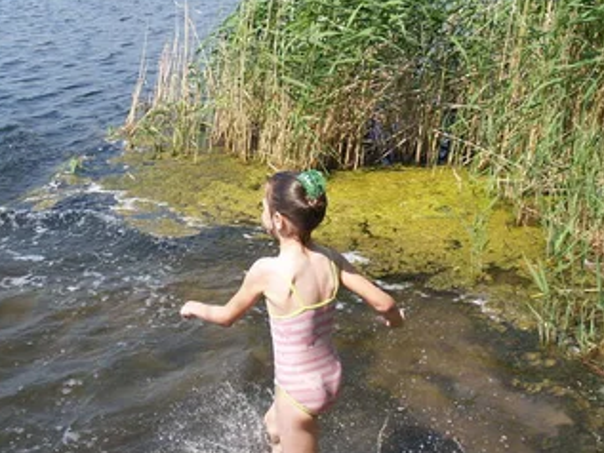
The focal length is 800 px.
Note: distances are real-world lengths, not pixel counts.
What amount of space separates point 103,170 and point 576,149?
6223mm

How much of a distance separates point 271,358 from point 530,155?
3.50 meters

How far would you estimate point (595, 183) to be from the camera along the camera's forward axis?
23.6 ft

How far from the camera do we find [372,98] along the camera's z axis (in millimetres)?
9358

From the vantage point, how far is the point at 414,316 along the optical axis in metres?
6.56

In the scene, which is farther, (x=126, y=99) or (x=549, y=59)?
(x=126, y=99)

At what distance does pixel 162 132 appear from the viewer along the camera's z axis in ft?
38.4

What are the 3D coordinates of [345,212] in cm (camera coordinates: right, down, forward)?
(46, -15, 867)

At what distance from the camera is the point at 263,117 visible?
9974 mm

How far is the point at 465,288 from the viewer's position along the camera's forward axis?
701 cm

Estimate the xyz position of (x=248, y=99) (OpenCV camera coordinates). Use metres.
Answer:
(-0.67, -1.57, 9.98)

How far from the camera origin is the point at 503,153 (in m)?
8.44

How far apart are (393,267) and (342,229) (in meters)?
1.00

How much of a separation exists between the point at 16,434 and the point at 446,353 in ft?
10.3

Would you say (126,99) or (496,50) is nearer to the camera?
(496,50)

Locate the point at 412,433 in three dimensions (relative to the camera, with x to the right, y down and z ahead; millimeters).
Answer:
(706, 1327, 5172)

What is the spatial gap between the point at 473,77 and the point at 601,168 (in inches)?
82.2

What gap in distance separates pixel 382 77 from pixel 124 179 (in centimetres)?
358

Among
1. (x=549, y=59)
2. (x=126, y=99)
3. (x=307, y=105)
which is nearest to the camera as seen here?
(x=549, y=59)

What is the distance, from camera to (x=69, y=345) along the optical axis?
250 inches

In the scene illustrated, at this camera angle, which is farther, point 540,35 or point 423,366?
point 540,35

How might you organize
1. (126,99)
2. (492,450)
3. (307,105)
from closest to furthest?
(492,450) → (307,105) → (126,99)

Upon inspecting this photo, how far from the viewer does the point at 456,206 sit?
27.9ft
